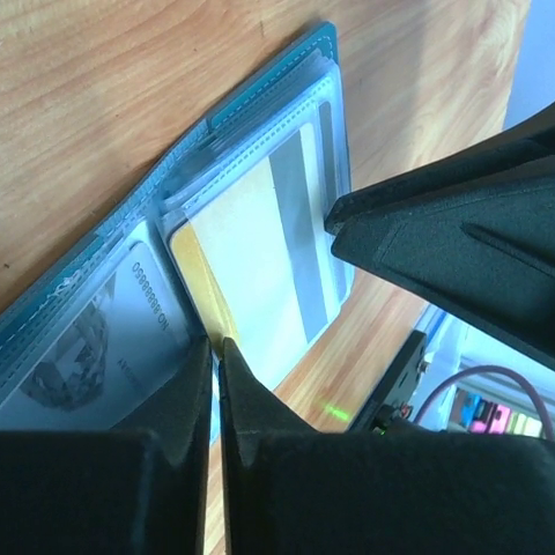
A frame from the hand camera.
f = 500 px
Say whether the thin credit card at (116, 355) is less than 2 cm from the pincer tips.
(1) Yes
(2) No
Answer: 2
